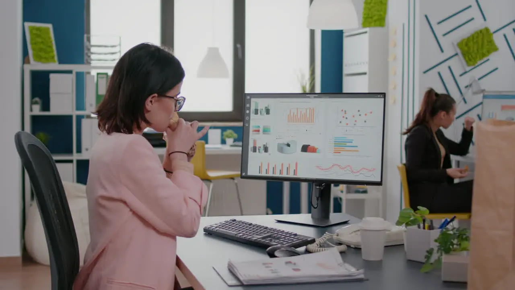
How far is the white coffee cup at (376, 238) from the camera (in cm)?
152.7
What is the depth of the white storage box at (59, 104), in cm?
455.5
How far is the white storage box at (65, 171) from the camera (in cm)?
457.4
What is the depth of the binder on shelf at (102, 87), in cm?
455.1
